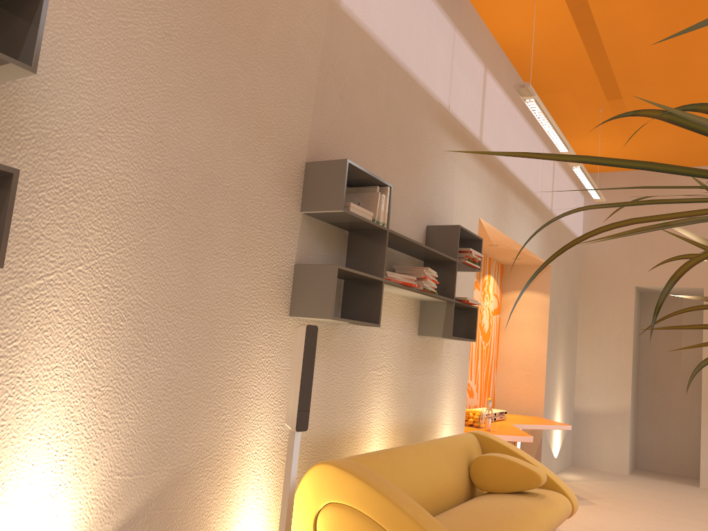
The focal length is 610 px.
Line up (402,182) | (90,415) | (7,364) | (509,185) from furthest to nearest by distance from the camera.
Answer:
(509,185) → (402,182) → (90,415) → (7,364)

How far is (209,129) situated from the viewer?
2.55 m

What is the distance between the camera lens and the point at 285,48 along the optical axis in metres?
2.97

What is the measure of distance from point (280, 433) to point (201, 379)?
0.63 m

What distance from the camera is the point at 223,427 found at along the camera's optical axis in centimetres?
264

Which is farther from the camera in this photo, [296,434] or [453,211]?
[453,211]

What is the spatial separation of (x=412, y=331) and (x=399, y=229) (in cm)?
72

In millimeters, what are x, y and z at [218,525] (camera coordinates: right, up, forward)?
(-581, -1111, 2624)

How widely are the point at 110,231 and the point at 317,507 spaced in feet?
5.03

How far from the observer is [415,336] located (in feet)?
14.0

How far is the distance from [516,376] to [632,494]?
182cm

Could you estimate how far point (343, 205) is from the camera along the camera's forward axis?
2.97 meters

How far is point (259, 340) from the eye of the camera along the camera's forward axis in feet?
9.32

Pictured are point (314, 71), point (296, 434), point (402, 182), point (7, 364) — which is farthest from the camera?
point (402, 182)

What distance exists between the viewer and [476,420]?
555 centimetres

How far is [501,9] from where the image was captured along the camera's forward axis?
203 inches

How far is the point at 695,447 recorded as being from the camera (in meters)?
8.73

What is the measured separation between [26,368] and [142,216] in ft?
2.17

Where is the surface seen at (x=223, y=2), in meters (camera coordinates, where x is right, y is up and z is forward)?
(-0.55, 1.12, 2.61)

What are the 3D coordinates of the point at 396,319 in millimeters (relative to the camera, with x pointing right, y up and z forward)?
(279, -356, 4022)

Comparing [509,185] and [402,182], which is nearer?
[402,182]

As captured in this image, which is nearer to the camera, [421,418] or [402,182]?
[402,182]

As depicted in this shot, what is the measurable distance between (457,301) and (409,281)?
810mm
